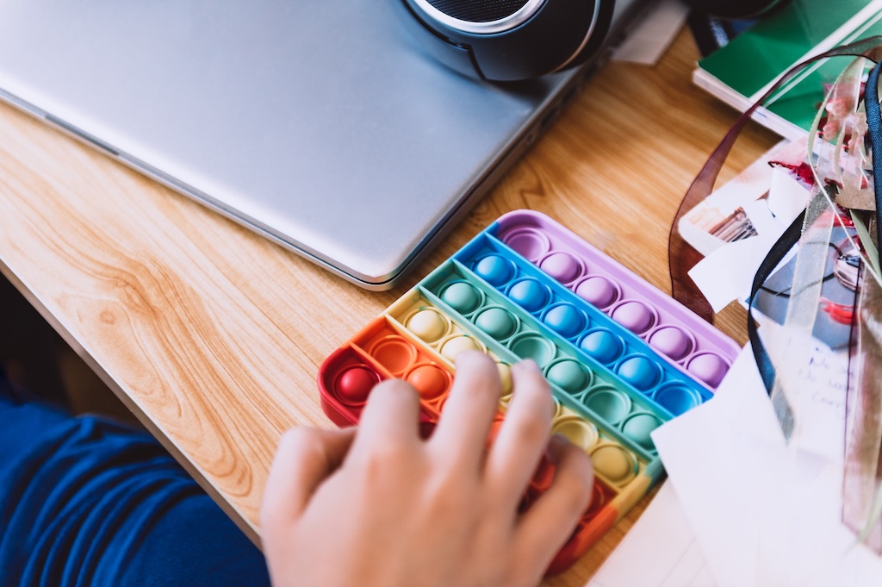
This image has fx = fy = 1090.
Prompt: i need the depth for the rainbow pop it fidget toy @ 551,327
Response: 15.9 inches

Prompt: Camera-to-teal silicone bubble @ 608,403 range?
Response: 15.3 inches

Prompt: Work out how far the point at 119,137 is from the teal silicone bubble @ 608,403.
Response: 8.9 inches

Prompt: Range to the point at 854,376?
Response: 14.8 inches

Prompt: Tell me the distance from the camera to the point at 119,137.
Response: 17.8 inches

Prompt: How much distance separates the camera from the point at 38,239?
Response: 17.3 inches

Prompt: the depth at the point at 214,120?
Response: 17.8 inches

